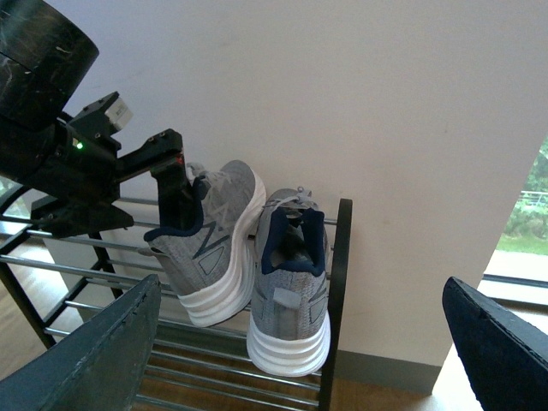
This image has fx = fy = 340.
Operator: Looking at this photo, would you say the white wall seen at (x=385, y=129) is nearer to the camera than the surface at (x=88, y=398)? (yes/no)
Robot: No.
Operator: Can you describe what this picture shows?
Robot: A black robotic gripper is at the collar of one of two grey sneakers with white soles on a dark metal shoe rack, in front of a pale wall with a window to the right.
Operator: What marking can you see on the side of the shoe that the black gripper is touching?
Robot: It has a large letter N on its side.
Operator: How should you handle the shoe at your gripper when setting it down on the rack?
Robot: Keep a gentle hold on its padded collar and lower it until the sole rests steadily on the bars before letting go.
